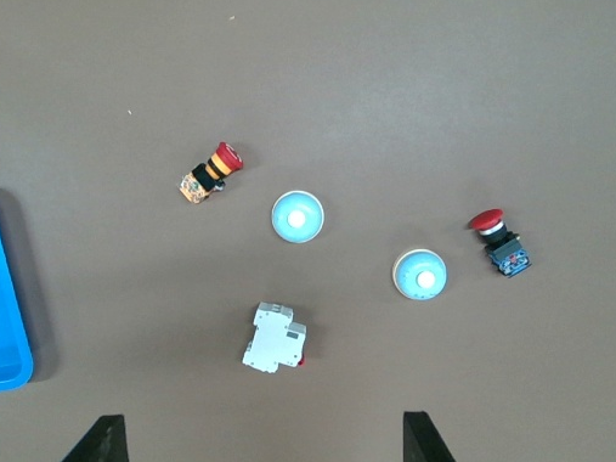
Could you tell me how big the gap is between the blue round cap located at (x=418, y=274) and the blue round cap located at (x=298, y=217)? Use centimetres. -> 10.1
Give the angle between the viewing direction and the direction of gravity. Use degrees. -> 7
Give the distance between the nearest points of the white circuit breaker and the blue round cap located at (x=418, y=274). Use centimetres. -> 12.2
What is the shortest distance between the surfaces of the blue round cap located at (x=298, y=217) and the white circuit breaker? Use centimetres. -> 8.0
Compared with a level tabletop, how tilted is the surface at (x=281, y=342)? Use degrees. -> 2
